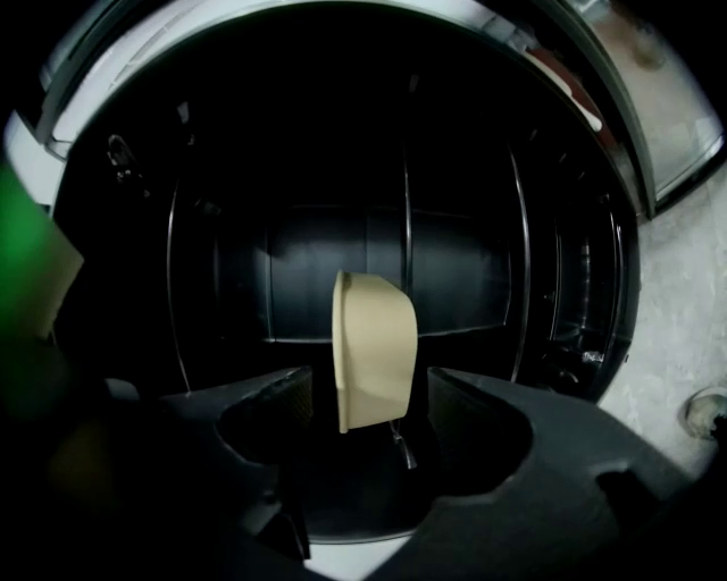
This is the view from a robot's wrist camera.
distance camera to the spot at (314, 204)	31 cm
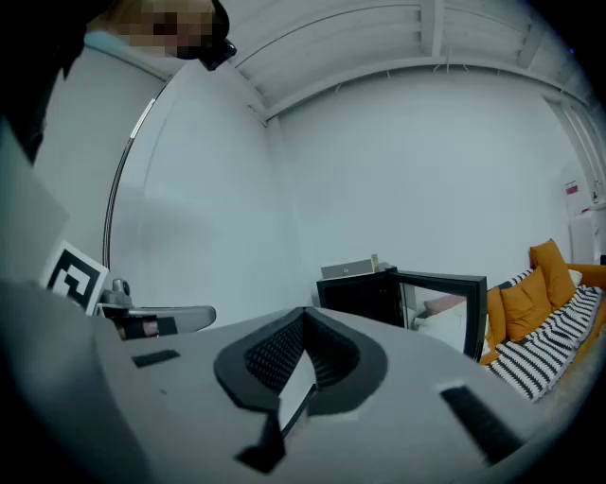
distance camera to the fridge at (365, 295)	62 cm
